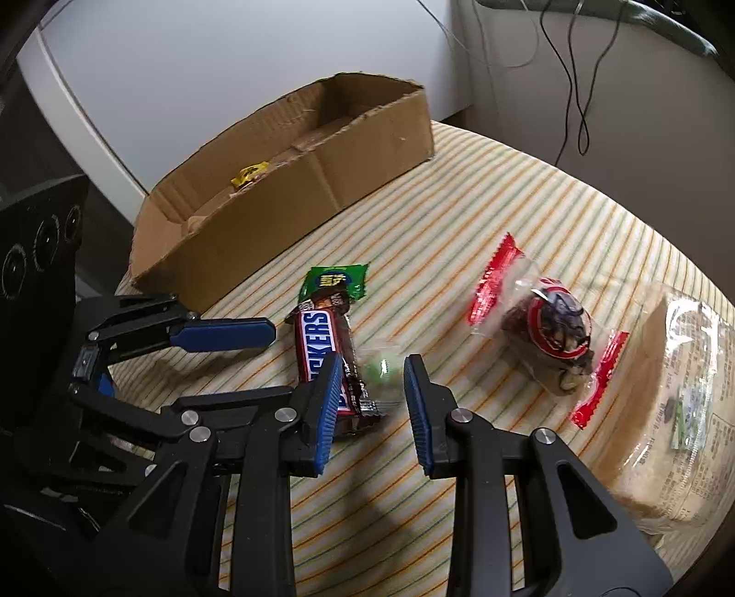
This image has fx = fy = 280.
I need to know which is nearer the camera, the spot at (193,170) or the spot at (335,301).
In the comparison between the spot at (193,170) and the spot at (335,301), the closer to the camera is the spot at (335,301).
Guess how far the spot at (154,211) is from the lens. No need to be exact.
The photo places the spot at (154,211) at a depth of 0.23 m.
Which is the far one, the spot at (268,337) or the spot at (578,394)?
Given the spot at (268,337) and the spot at (578,394), the farther one from the lens is the spot at (268,337).
